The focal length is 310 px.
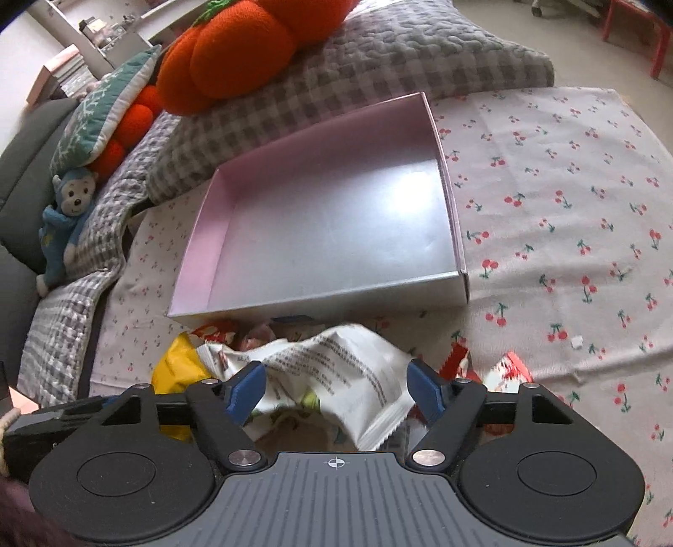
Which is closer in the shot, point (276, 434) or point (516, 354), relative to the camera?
point (516, 354)

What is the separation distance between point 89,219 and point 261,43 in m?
0.519

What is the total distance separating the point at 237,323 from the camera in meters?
0.249

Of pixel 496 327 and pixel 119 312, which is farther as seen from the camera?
pixel 119 312

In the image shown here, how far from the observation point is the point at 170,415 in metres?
0.079

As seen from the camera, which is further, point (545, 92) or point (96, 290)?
point (96, 290)

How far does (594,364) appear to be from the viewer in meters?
0.145

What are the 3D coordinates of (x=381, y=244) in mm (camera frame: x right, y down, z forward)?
(35, -37, 249)

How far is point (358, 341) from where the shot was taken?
0.173 metres

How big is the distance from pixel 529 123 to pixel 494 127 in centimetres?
4.0

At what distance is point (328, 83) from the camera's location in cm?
32.0

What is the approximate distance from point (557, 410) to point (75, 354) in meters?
0.571

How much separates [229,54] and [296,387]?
14.44 inches

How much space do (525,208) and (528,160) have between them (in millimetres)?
58

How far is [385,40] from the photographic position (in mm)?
288

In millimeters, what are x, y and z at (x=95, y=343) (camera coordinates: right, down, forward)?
(-402, 89, 401)

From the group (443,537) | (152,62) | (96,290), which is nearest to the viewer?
(443,537)

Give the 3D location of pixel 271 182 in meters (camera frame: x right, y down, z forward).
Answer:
(-0.077, -0.126, 0.349)

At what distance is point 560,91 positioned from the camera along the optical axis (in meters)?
0.234

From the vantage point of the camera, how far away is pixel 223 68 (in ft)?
0.965

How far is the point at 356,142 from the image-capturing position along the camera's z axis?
1.004 ft

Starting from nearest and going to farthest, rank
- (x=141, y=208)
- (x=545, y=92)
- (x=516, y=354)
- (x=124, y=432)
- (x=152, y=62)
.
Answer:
(x=124, y=432) < (x=516, y=354) < (x=545, y=92) < (x=141, y=208) < (x=152, y=62)

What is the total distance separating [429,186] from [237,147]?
0.936 ft
